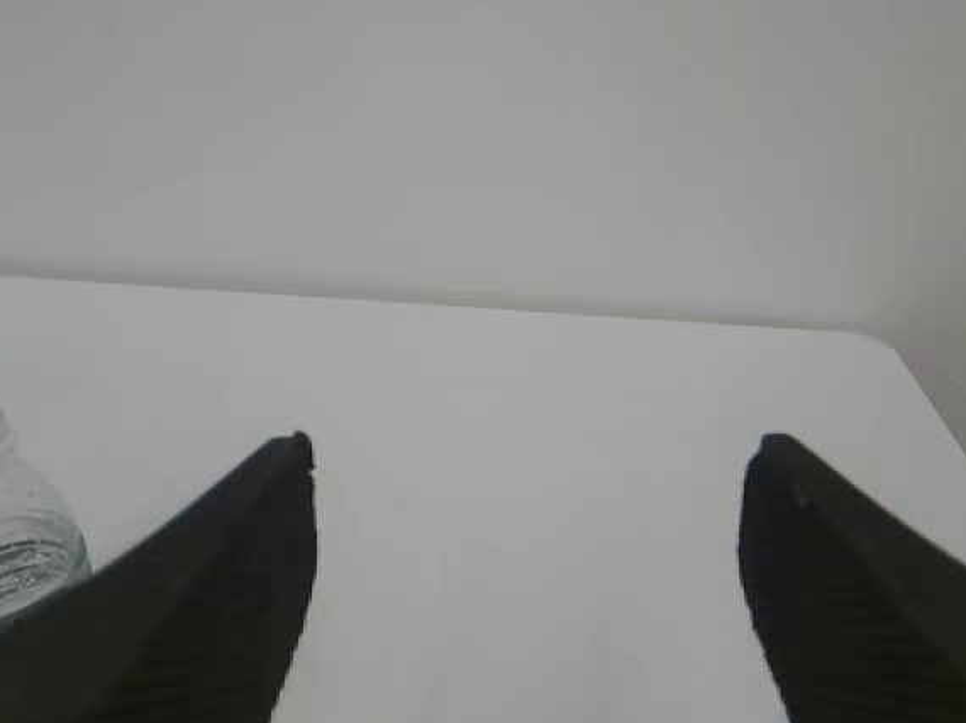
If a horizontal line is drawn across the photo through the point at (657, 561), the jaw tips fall above it.
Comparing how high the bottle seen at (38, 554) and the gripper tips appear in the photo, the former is lower.
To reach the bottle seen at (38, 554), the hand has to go left.
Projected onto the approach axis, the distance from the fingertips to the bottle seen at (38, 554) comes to 149 millimetres.
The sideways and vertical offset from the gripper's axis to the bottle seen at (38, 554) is 179 millimetres left and 146 millimetres down.
